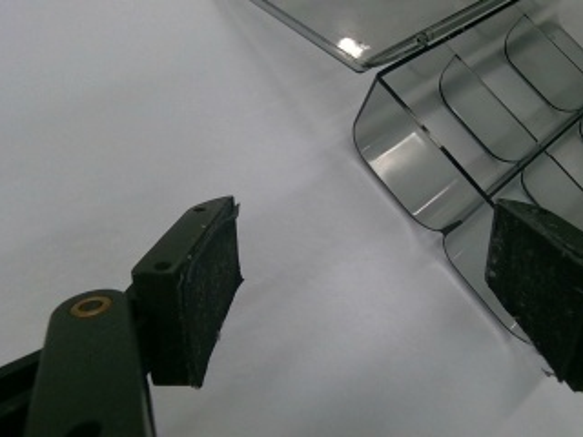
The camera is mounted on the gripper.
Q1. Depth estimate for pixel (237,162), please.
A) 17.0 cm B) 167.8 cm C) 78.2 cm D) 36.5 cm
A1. A

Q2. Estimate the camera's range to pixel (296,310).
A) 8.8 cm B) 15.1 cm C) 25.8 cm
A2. B

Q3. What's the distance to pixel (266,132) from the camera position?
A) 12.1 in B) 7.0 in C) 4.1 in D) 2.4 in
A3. B

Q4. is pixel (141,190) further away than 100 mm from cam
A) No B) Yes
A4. B

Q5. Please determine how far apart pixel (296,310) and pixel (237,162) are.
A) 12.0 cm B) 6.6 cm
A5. B

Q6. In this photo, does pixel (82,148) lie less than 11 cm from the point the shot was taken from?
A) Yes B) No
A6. B

